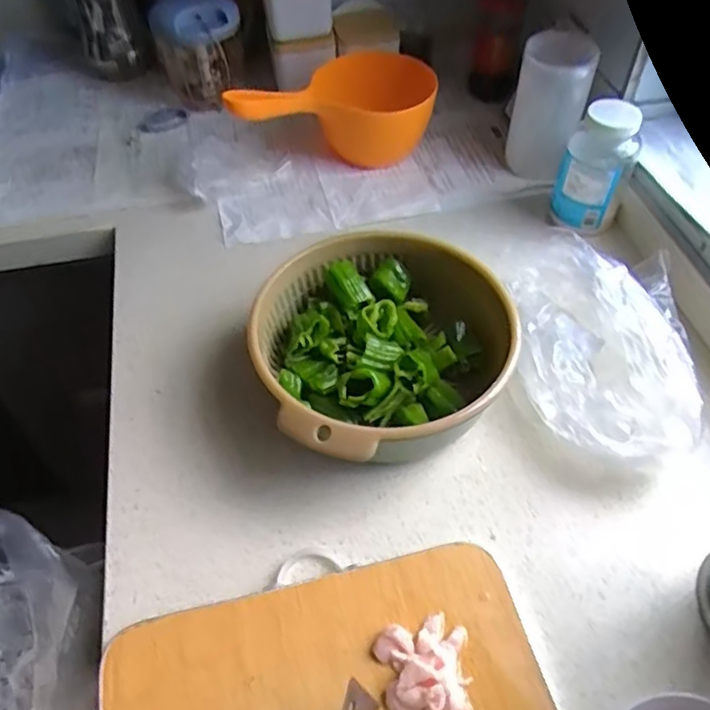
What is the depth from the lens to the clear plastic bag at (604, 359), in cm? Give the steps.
Edge pixels: (576, 234), (578, 447)
Physical size parallel to the image plane ≈ 19.6 cm
Size in the image = √((578 - 576)² + (447 - 234)²) = 213 px
Focal length ≈ 630 px
Depth = focal length · physical size / size in the image = 630 · 19.6 / 213 = 58.0 cm
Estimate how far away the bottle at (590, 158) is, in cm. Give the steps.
Edge pixels: (623, 100), (572, 230)
Physical size parallel to the image plane ≈ 15.7 cm
Size in the image = √((623 - 572)² + (230 - 100)²) = 140 px
Depth = focal length · physical size / size in the image = 630 · 15.7 / 140 = 70.7 cm
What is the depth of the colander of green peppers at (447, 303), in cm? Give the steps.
Edge pixels: (247, 346), (520, 346)
Physical size parallel to the image plane ≈ 25.0 cm
Size in the image = 520 - 247 = 273 px
Depth = focal length · physical size / size in the image = 630 · 25.0 / 273 = 57.7 cm
